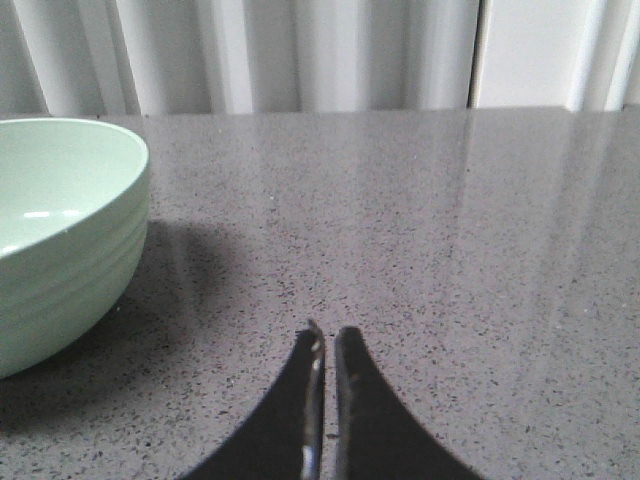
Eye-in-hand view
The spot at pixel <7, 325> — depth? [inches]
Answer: Approximately 8.0 in.
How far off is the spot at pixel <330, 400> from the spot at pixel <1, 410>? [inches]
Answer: Approximately 8.7 in.
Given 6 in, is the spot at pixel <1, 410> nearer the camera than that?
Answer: Nope.
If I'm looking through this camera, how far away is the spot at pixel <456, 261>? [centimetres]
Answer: Approximately 34.1 cm.
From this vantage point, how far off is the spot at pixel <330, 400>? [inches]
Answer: Approximately 3.9 in.
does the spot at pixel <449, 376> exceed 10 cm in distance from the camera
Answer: Yep.
